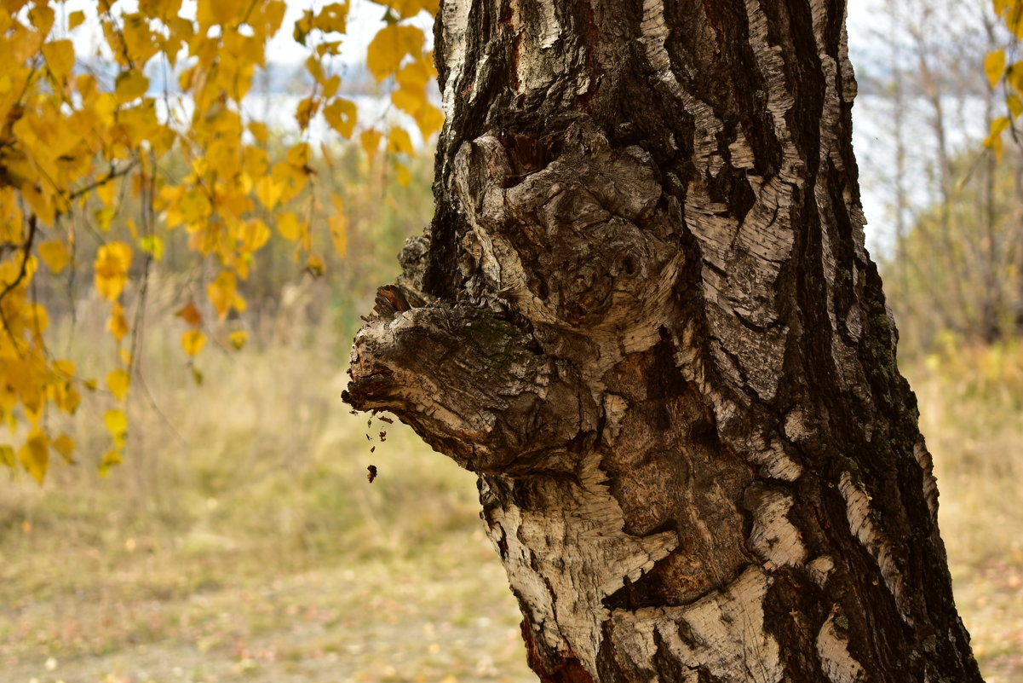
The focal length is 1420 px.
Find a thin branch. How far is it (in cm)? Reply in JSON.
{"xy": [103, 180], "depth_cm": 126.9}
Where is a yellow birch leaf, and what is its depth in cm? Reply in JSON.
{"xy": [339, 226], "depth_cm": 131.1}
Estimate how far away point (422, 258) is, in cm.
82.2
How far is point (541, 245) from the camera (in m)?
0.733
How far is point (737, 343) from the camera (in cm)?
76.4
